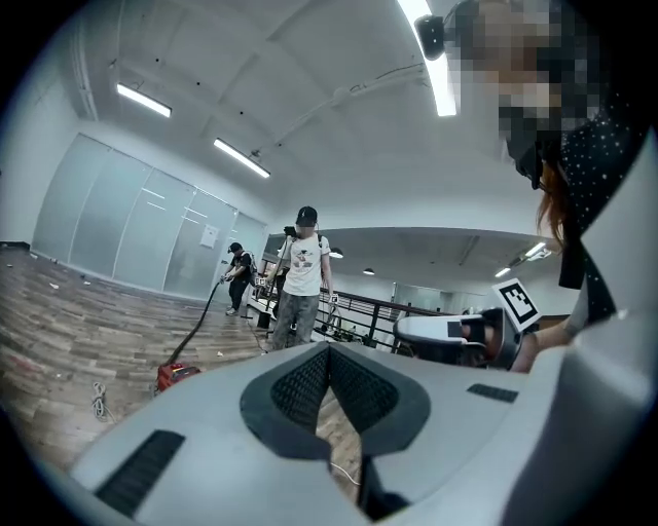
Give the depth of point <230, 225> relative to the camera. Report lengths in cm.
350 cm
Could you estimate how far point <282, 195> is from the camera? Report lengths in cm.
452 cm
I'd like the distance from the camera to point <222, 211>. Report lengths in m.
3.28 m
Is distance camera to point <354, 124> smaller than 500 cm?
yes
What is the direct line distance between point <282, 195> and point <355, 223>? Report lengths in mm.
2963 mm
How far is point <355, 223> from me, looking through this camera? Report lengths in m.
2.77 m
